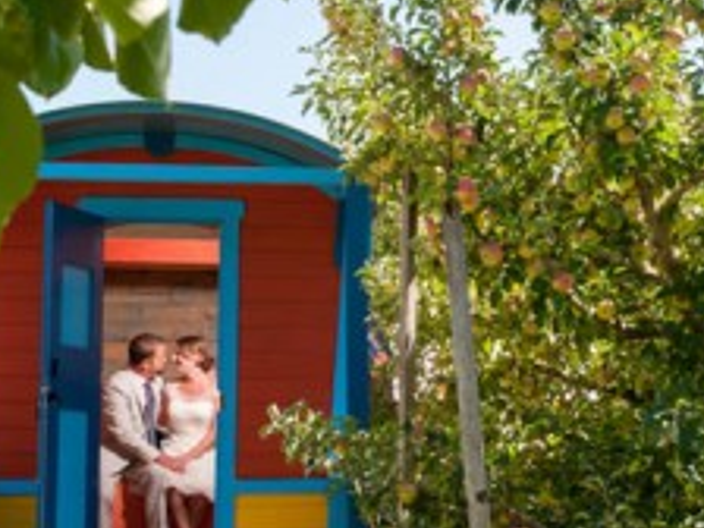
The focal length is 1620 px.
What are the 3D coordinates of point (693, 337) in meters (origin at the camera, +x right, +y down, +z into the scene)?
(1.51, 0.33, 7.06)

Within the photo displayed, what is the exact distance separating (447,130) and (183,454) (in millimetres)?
2955

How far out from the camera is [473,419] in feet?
19.4

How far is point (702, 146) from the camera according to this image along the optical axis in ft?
23.1

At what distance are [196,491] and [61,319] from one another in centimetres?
151

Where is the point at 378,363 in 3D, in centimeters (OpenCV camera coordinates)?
(17, 63, 1036)

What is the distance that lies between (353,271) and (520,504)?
1.75 m

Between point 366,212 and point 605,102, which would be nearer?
point 605,102

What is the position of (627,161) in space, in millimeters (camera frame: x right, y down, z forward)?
(1142, -425, 6651)

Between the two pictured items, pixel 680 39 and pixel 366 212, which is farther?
pixel 366 212

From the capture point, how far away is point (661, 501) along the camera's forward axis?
6484 millimetres

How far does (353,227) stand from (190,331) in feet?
12.9

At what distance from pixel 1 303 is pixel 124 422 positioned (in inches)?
37.2

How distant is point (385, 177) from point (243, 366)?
205 cm

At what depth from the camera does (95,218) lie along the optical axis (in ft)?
27.4

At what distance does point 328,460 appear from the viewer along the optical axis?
7.44m

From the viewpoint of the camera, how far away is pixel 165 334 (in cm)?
1205

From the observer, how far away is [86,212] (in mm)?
8323

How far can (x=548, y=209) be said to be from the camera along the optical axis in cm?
702

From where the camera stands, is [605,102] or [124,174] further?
[124,174]

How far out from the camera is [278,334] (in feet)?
28.7
